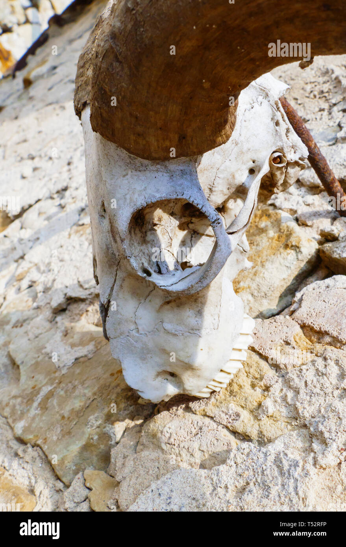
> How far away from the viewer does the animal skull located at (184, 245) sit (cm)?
37.9 cm
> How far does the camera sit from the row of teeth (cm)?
37.5 cm
